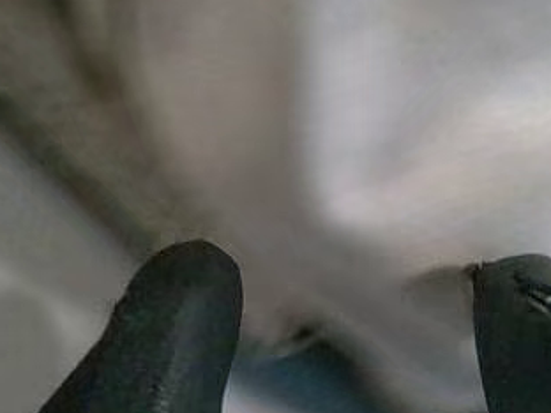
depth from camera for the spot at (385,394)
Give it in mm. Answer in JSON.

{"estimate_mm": 156}

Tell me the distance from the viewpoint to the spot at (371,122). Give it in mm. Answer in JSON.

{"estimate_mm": 97}

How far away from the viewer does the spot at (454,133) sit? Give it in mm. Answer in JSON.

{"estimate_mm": 103}

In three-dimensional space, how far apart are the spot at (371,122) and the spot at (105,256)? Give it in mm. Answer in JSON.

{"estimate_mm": 75}

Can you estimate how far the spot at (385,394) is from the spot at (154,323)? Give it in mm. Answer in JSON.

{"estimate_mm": 93}

